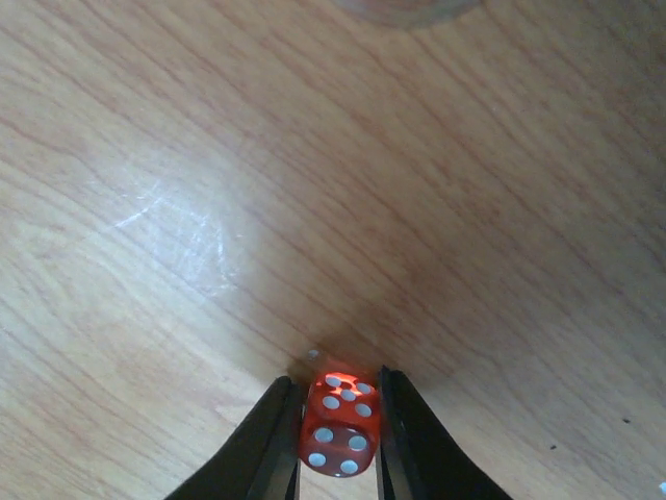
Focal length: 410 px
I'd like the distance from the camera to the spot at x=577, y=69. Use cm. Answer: 7.1 cm.
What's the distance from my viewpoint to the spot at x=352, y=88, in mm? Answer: 74 mm.
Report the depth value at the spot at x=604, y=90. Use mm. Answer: 72 mm.
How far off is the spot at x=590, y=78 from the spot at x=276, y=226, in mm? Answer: 64 mm.
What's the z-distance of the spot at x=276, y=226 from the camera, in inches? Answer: 3.3 in.
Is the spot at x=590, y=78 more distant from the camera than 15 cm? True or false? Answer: False.
